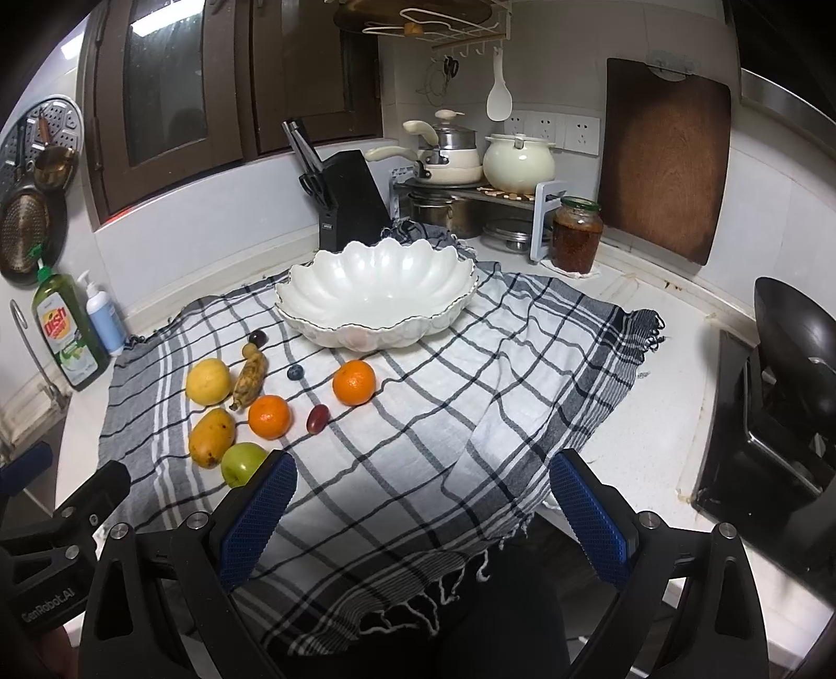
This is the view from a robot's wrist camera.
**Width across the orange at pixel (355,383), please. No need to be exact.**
The width of the orange at pixel (355,383) is 2 inches.

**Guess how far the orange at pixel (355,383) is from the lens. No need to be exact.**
The depth at the orange at pixel (355,383) is 12 inches.

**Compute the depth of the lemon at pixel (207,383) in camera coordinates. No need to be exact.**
The lemon at pixel (207,383) has a depth from the camera of 12 inches.

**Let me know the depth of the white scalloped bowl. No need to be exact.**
Measured from the camera, the white scalloped bowl is 20 inches away.

